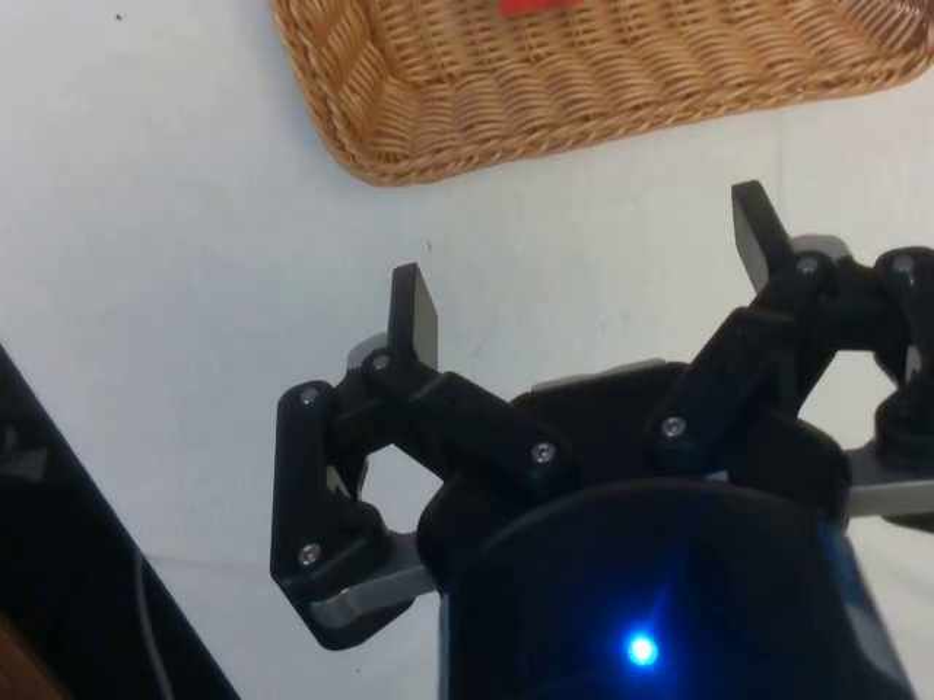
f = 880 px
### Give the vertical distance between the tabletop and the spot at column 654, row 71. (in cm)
4.0 centimetres

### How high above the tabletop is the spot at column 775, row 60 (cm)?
4.7 centimetres

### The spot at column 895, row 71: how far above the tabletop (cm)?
6.7 centimetres

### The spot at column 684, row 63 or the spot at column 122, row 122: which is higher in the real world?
The spot at column 684, row 63

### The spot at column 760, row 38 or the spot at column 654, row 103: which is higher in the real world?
The spot at column 654, row 103

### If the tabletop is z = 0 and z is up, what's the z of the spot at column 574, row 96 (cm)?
4.7 centimetres

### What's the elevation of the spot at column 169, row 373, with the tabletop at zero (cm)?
0.0 centimetres

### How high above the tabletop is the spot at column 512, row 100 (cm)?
3.9 centimetres

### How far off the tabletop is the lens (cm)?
47.1 centimetres

